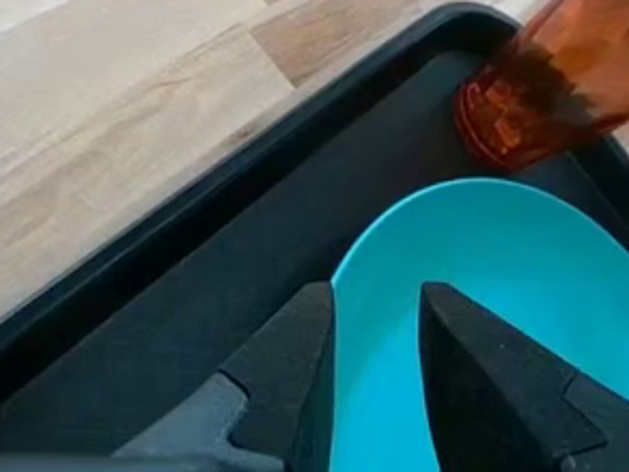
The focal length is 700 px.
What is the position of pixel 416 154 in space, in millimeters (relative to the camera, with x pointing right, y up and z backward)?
(56, 45, -379)

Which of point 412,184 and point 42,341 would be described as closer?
point 42,341

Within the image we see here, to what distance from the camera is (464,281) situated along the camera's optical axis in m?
0.359

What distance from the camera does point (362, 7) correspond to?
1.302 ft

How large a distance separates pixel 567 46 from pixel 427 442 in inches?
7.79

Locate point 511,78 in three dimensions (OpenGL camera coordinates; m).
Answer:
(0.105, 0.084, -0.366)

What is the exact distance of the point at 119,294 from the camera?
27.1 cm

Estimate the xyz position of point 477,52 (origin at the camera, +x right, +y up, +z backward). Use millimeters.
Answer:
(101, 114, -428)

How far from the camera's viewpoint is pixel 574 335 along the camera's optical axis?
1.259 ft

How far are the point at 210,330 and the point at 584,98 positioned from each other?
0.211 meters

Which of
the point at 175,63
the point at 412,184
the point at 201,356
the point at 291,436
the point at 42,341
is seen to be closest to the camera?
the point at 291,436

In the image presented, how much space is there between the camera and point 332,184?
34.4 centimetres

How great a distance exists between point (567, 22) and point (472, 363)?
0.958 ft

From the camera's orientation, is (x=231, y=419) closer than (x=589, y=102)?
Yes

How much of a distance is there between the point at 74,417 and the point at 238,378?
0.670 ft

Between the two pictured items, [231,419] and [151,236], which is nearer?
[231,419]

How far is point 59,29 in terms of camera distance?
0.301 metres

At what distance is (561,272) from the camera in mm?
381

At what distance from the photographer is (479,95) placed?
38.9cm

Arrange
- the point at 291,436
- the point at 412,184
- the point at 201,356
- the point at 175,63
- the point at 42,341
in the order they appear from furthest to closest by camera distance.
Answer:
the point at 412,184
the point at 175,63
the point at 201,356
the point at 42,341
the point at 291,436

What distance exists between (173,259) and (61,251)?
0.044 metres

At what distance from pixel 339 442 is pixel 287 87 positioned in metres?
0.173

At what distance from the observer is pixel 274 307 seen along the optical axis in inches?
12.15
